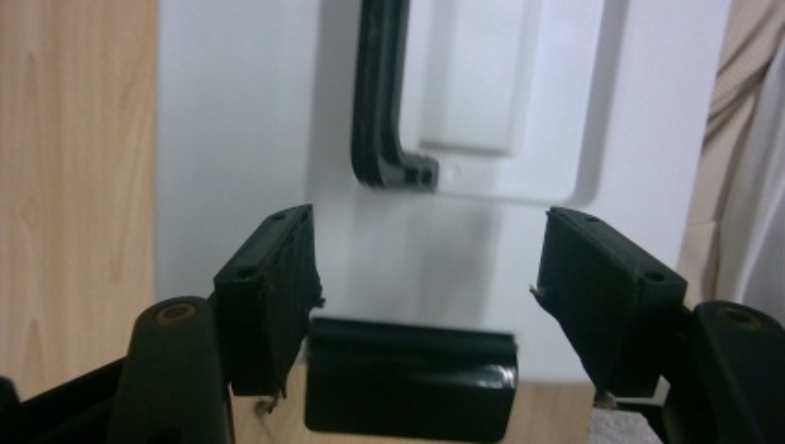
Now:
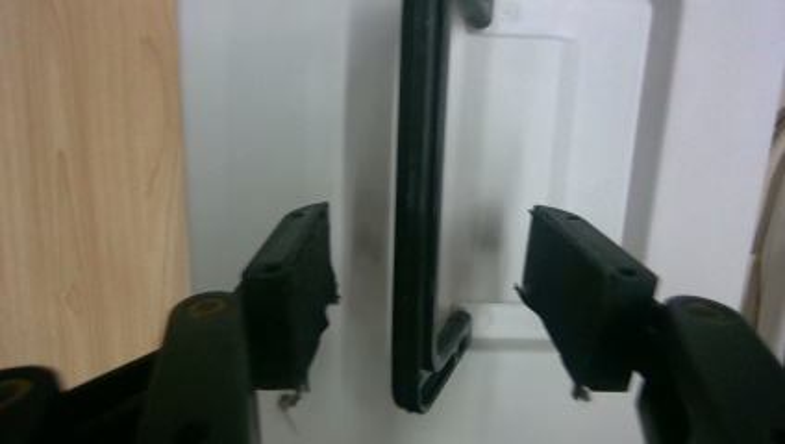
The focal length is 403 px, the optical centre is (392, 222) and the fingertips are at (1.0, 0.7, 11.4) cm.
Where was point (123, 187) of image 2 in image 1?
[94, 97]
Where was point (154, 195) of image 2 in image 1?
[127, 106]
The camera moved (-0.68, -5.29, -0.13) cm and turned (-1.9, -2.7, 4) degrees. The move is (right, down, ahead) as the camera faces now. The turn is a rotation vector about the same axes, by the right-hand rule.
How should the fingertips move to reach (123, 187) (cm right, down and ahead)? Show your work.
Match in image 1: (94, 97)
Lens distortion: small
Without the rotation = (94, 97) rotated by (1.9, 2.7, -4) degrees = (112, 107)
Parallax in y = 107 − 187 = -80 px
Pixels from centre = 107 − 222 = -115 px
Depth = (focal length × move down − pixels from centre × move ahead) ÷ parallax = (403 × (-5.29) − (-115) × (-0.13)) ÷ (-80) = (-2131.87 − 14.95) ÷ (-80) = -2146.82 ÷ (-80) = 26.8 cm
Right of the camera ≈ -18.1 cm
Down from the camera ≈ -2.3 cm
Offset = (right, down, depth) − fingertips = (-18.1, -2.3, 26.8) − (1.0, 0.7, 11.4) = (-19.1, -3.0, 15.4) cm
Between the fingers? no
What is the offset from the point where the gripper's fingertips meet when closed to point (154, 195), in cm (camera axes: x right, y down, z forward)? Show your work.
Match in image 1: (127, 106)
Lens distortion: small
Without the rotation = (127, 106) rotated by (1.9, 2.7, -4) degrees = (143, 113)
Parallax in y = 113 − 195 = -82 px
Pixels from centre = 113 − 222 = -109 px
Depth = (focal length × move down − pixels from centre × move ahead) ÷ parallax = (403 × (-5.29) − (-109) × (-0.13)) ÷ (-82) = (-2131.87 − 14.17) ÷ (-82) = -2146.04 ÷ (-82) = 26.2 cm
Right of the camera = (x − centre x) × depth ÷ focal length = (154 − 392) × 26.2 ÷ 403 = -15.5 cm
Down from the camera = (y − centre y) × depth ÷ focal length = (195 − 222) × 26.2 ÷ 403 = -1.8 cm
Offset = (right, down, depth) − fingertips = (-15.5, -1.8, 26.2) − (1.0, 0.7, 11.4) = (-16.5, -2.5, 14.8) cm
Between the fingers? no
